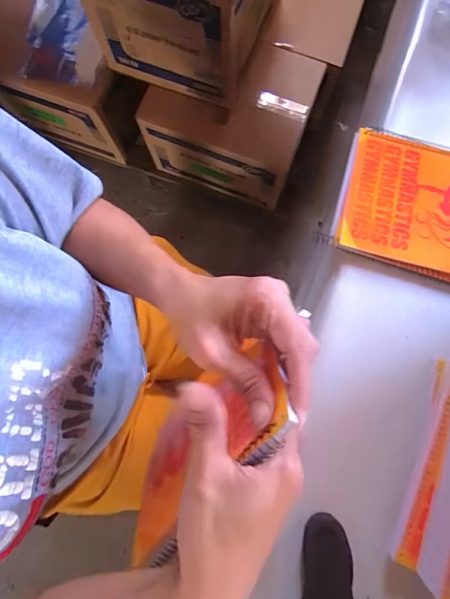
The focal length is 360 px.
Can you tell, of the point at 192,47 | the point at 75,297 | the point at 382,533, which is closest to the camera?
the point at 75,297

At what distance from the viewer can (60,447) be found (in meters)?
0.283

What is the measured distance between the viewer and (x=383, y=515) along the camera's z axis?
35.7cm

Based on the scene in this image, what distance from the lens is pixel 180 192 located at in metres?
1.174

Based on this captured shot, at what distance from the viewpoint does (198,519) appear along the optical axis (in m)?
0.195

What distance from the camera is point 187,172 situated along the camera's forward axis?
107.9cm

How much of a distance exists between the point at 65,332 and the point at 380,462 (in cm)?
32.8

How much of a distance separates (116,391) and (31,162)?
0.268 meters

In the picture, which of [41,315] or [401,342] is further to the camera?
[401,342]

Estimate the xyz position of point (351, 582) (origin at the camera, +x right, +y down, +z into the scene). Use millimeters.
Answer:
(119, 258, 346)

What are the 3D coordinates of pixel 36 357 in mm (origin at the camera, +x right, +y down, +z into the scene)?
(-122, 36, 247)

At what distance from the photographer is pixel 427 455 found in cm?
35.9

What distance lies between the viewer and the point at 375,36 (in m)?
1.293

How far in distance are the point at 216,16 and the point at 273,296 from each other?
2.154 ft

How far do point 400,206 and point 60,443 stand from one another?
0.398 meters

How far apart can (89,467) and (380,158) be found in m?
0.524

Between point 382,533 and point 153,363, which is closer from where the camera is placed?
point 382,533

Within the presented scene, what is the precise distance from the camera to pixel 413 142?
1.284 ft

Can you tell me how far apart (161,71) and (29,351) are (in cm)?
80.2

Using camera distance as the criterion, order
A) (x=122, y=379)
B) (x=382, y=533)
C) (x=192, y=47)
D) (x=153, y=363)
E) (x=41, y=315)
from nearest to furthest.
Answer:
(x=41, y=315), (x=382, y=533), (x=122, y=379), (x=153, y=363), (x=192, y=47)

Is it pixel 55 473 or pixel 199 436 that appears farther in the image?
pixel 55 473

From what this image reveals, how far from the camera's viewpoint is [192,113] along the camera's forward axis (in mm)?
851

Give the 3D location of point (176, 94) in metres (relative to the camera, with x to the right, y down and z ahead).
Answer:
(-0.117, -0.515, 0.857)
